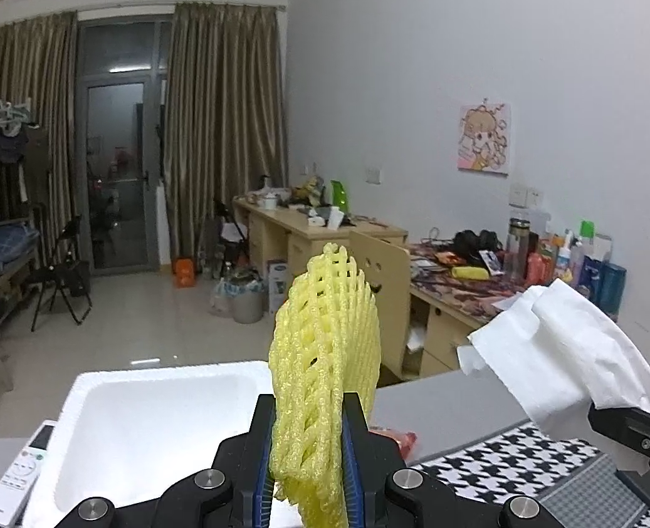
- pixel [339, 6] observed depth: 2.52 m
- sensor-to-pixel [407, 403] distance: 0.54 m
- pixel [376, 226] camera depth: 2.21 m
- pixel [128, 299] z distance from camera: 2.89 m
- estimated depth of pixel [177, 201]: 3.45 m
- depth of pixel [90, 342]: 2.12 m
